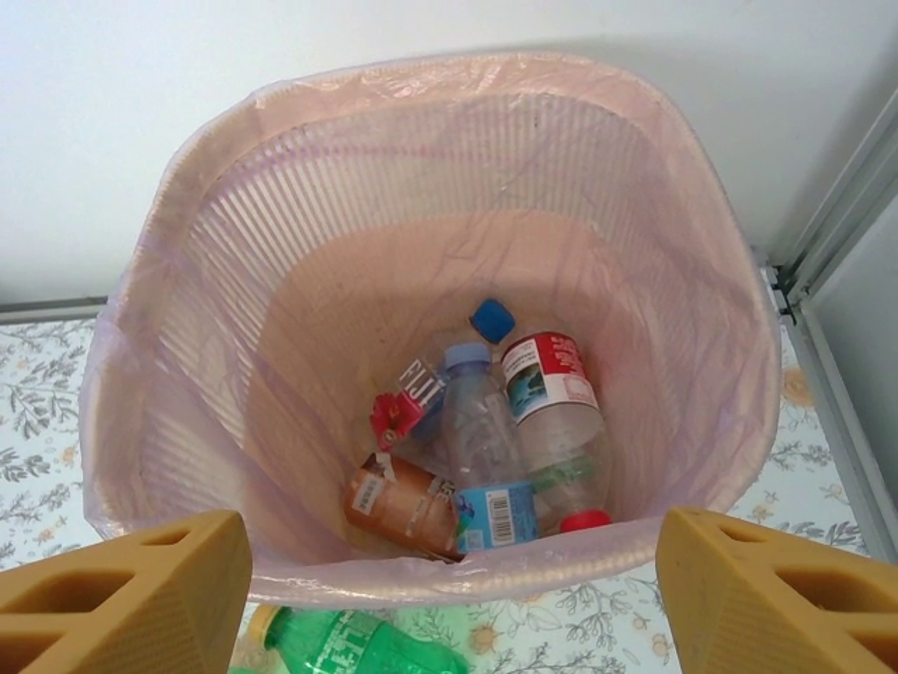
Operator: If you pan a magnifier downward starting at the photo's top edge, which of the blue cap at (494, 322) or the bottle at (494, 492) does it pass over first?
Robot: The blue cap.
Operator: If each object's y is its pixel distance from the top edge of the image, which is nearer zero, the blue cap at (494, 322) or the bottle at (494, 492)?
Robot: The blue cap.
